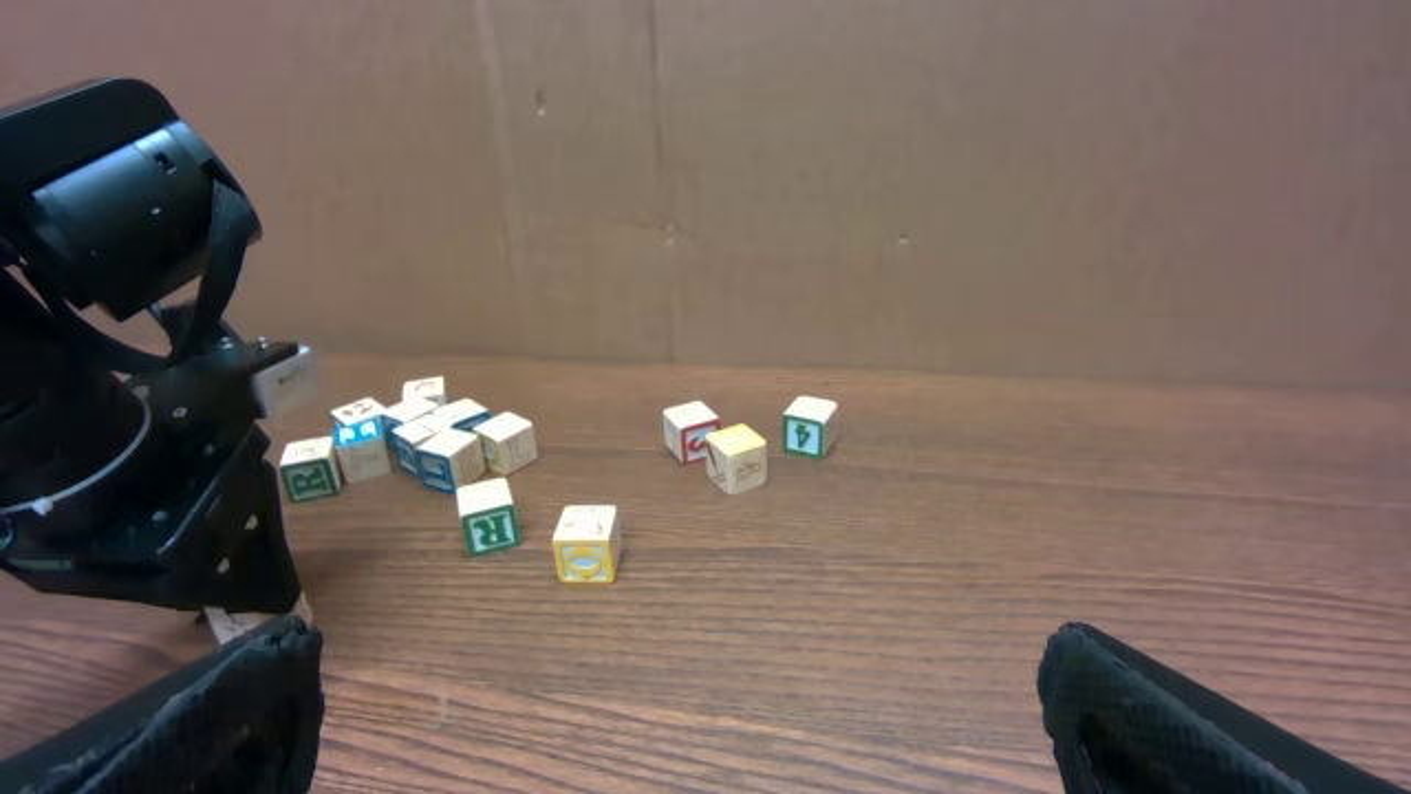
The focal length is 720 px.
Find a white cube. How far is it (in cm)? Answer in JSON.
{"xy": [508, 431], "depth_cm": 48.5}
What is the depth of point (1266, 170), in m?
0.493
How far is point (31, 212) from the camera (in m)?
0.223
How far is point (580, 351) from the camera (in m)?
0.669
